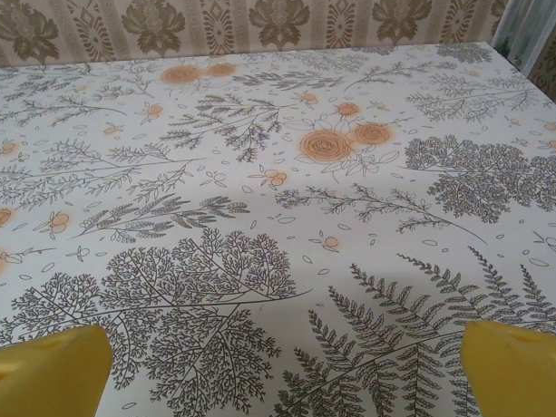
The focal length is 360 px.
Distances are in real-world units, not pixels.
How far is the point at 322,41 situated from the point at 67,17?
28.9cm

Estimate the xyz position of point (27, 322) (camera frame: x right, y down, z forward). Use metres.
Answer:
(-0.130, 0.059, 0.184)

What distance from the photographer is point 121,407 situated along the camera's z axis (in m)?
0.156

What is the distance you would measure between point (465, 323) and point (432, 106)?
20.4 cm

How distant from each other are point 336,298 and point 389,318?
0.094 feet

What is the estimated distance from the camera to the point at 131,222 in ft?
0.748

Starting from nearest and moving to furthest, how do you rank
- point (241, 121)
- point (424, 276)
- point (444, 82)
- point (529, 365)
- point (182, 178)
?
1. point (529, 365)
2. point (424, 276)
3. point (182, 178)
4. point (241, 121)
5. point (444, 82)

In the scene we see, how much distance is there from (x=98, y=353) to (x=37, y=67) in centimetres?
40.8

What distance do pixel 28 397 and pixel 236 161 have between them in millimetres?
212

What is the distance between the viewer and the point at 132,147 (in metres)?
0.281

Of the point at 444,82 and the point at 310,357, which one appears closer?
the point at 310,357

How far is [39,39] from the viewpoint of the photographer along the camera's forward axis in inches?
15.82

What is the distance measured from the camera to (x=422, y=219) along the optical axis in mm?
223

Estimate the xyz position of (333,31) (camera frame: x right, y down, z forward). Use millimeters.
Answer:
(66, -211, 417)

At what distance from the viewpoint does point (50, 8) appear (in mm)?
380

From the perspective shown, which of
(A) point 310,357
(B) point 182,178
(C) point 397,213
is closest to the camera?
(A) point 310,357

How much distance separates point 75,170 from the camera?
0.867 ft

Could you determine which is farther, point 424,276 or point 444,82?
point 444,82

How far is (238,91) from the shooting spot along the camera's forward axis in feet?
1.101

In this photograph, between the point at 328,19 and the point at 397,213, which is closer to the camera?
the point at 397,213

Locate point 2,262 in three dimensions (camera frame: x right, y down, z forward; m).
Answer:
(-0.163, 0.032, 0.210)

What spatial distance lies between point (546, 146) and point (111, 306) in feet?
1.063

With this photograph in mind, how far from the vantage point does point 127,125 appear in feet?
0.988
